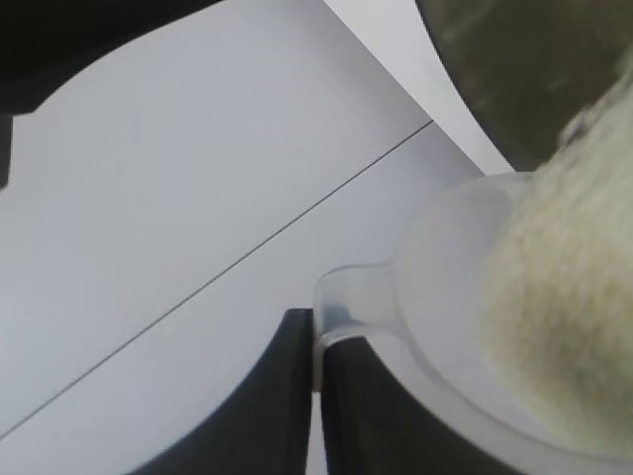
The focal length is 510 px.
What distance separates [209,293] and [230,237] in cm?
5.7

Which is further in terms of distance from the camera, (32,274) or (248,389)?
(32,274)

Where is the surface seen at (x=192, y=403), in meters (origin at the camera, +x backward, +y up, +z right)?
(-0.465, -0.161, -0.118)

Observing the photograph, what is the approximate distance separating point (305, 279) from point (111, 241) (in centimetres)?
19.3

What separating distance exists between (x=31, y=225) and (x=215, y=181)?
0.183 m

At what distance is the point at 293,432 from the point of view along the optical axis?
7.1 centimetres

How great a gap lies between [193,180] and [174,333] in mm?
151

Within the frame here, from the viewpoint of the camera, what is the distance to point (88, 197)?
51.3cm

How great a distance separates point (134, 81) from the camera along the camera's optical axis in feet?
1.797

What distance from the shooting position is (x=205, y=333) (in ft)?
1.568

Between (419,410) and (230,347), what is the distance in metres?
0.417

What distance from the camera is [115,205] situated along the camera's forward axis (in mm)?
510

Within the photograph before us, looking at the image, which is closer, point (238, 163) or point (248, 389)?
point (248, 389)

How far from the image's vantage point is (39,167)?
52.3 centimetres

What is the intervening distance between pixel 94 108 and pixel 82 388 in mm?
280

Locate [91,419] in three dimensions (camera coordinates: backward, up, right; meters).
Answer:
(-0.467, -0.176, -0.209)

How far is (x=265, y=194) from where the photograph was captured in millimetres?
508

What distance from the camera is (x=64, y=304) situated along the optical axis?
48.8 cm

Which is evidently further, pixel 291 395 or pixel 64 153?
pixel 64 153

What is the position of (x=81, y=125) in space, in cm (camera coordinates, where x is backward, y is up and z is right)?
(-53.5, 10.3, -25.0)

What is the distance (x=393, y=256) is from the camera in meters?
0.483
